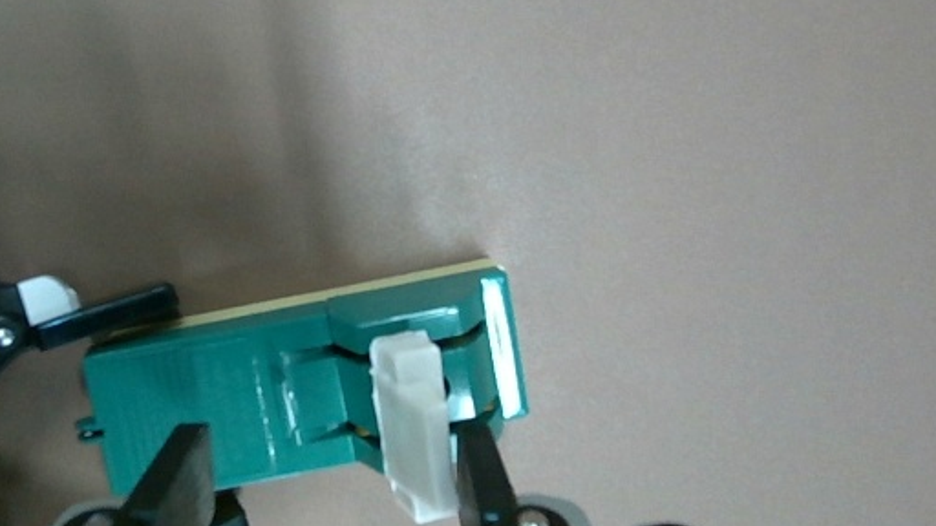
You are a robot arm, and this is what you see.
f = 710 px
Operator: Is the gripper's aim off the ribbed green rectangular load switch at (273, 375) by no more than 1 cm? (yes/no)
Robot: no
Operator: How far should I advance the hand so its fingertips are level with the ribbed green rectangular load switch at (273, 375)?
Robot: Around 1.3 in forward.
